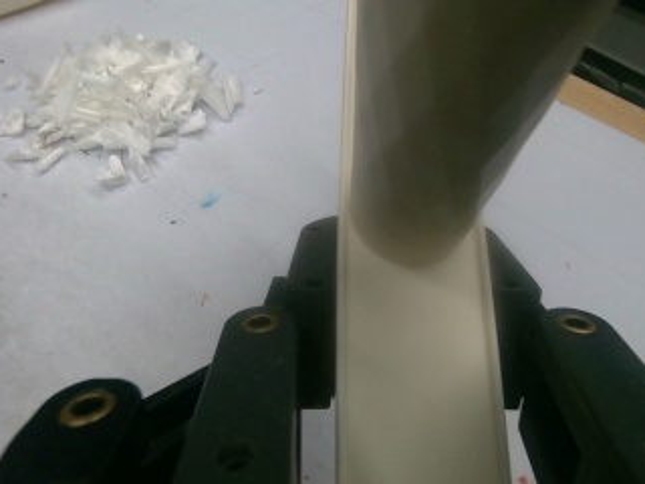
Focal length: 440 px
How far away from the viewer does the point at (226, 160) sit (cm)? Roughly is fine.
It's 27 cm away.

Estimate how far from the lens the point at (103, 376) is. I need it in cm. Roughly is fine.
The depth is 19 cm.

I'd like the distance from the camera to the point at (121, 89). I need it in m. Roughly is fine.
Looks like 0.27 m.

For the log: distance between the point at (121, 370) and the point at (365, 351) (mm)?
The distance is about 149 mm.

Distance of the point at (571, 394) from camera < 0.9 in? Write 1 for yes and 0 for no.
0

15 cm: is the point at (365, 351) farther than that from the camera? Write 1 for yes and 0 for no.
0

